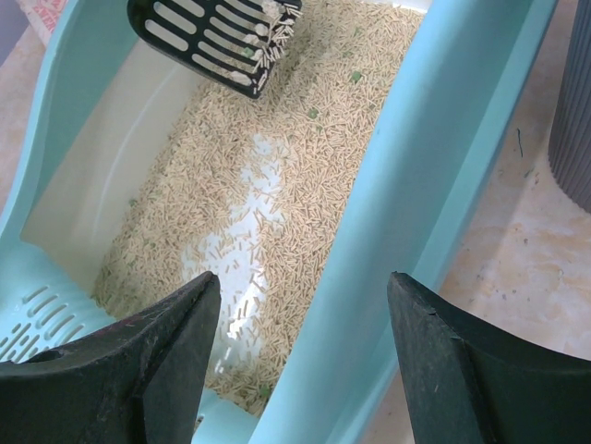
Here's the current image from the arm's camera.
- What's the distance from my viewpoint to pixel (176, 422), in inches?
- It's 4.0 in away.
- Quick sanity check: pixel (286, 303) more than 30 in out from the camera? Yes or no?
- No
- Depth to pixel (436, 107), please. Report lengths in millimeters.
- Depth: 178 mm.
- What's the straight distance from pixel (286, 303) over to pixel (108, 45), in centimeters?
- Roughly 26.1 cm.
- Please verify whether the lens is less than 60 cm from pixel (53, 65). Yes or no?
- Yes
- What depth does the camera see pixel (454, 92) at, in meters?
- I'd estimate 0.185 m.
